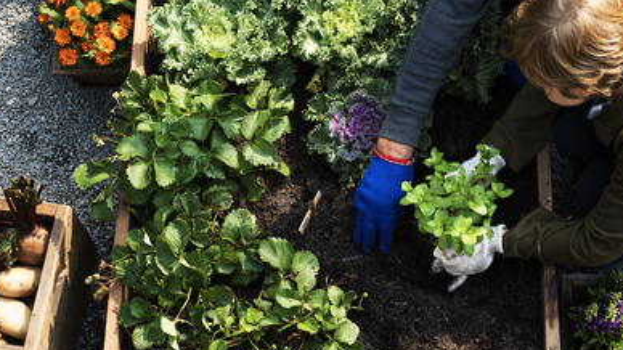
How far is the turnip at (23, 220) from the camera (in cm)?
225.8
